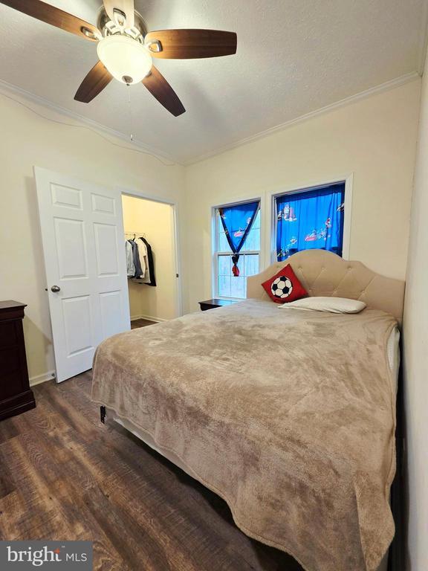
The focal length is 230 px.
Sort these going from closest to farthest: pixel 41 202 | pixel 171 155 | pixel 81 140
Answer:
pixel 41 202, pixel 81 140, pixel 171 155

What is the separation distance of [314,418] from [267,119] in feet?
9.97

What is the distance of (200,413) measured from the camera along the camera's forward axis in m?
0.93

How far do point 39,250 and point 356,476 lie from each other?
117 inches

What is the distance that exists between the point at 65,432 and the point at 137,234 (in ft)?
11.9

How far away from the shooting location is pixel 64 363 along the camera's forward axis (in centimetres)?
241

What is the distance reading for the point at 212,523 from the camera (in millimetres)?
1094

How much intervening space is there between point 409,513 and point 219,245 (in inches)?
130

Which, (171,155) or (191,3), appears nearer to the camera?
(191,3)

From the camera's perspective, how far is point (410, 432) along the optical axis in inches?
36.9

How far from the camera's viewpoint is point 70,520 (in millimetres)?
1098

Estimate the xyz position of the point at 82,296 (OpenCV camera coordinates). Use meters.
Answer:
(-1.49, 0.12, 2.59)

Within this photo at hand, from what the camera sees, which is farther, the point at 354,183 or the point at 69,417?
the point at 354,183

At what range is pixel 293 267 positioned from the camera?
2.84 m

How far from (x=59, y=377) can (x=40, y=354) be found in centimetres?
34

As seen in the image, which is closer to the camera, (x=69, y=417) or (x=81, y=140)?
(x=69, y=417)

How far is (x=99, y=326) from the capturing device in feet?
9.12

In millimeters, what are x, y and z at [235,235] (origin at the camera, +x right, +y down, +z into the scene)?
(323, -764, 3473)

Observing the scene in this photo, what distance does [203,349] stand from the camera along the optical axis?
134cm

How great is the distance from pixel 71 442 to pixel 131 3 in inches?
108

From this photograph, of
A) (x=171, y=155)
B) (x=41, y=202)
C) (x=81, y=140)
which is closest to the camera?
(x=41, y=202)

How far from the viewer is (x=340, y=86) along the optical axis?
215 cm

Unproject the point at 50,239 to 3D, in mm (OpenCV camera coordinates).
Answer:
(-1646, -459, 2289)
